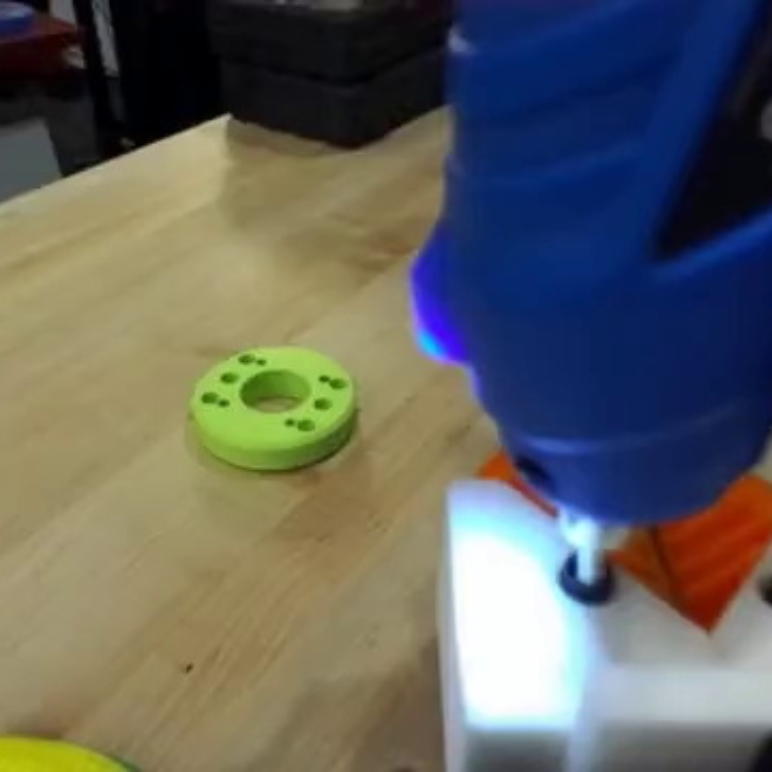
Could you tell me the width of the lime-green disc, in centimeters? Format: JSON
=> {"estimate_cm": 8.8}
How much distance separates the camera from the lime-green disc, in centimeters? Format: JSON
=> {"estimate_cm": 45.1}
